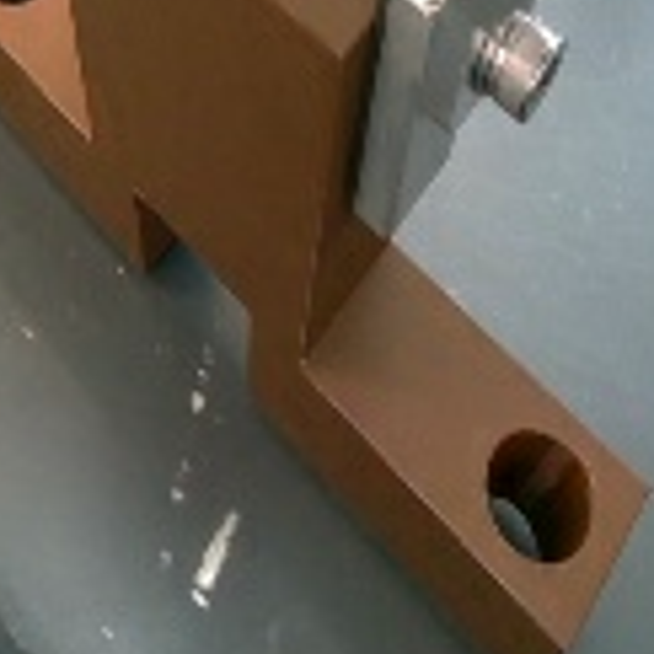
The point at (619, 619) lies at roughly 20 cm from the camera.
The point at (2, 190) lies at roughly 21 cm from the camera.
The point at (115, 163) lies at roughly 18 cm from the camera.
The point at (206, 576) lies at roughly 19 cm from the camera.
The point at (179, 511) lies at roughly 19 cm from the camera.
